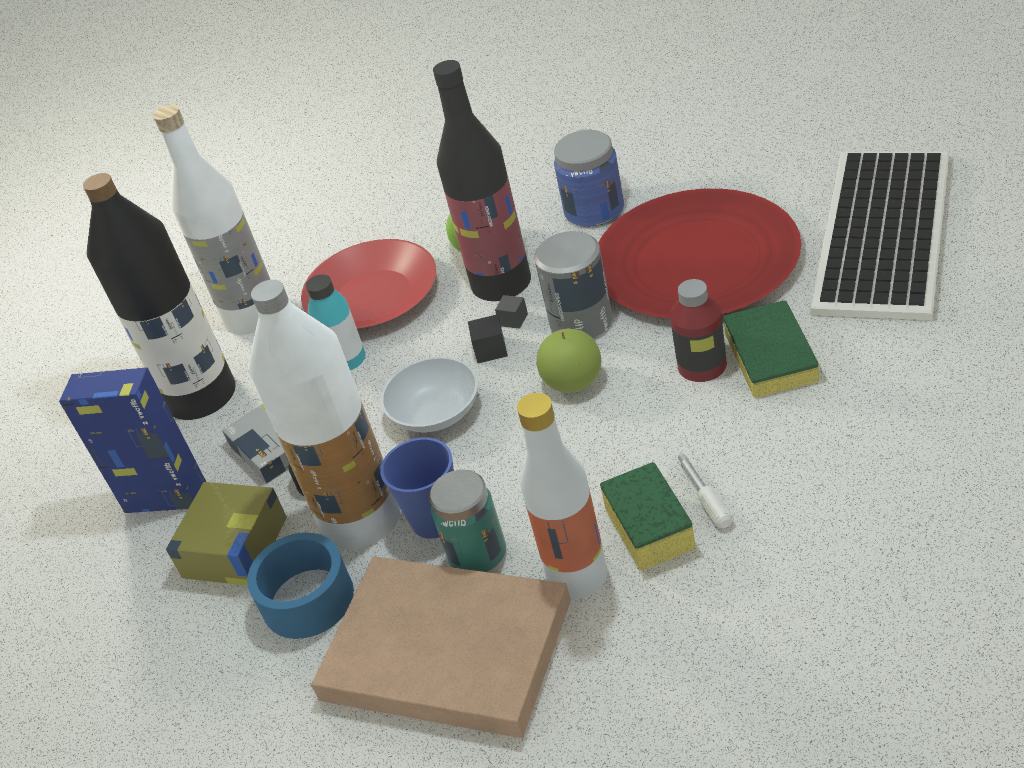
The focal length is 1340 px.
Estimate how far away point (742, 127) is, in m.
1.79
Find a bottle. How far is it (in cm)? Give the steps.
Pixel: (320, 421)
Edge pixels: (275, 429), (359, 397)
Apparent size = sqrt((359 - 275)^2 + (429 - 397)^2) = 90 px
Real size ≈ 8.5 cm
Distance from the camera = focal length * real size / apparent size = 1340 * 8.5 / 90 = 126.6 cm
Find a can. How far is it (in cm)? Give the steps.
Pixel: (574, 283)
Edge pixels: (562, 232), (582, 330)
Apparent size = sqrt((582 - 562)^2 + (330 - 232)^2) = 100 px
Real size ≈ 11.3 cm
Distance from the camera = focal length * real size / apparent size = 1340 * 11.3 / 100 = 151.4 cm
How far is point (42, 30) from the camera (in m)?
2.44
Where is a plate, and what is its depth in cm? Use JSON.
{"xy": [699, 246], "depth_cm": 161.5}
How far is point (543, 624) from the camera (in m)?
1.22
